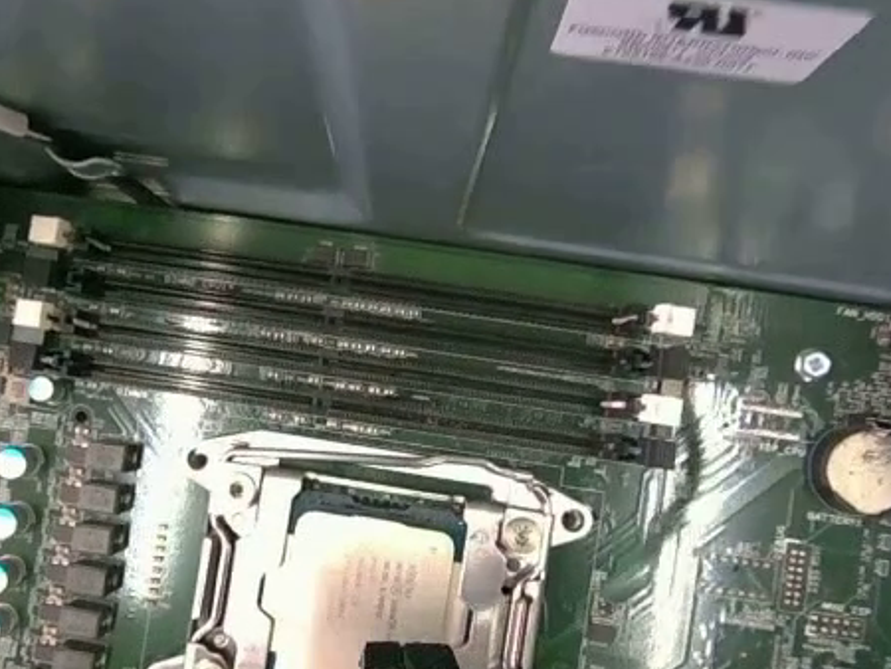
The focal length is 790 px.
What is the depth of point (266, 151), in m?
0.167
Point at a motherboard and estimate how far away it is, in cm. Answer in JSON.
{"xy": [682, 503], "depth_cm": 19.5}
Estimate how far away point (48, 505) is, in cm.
20.3
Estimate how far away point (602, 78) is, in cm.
10.3
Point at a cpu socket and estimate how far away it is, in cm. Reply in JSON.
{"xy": [343, 549], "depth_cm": 19.1}
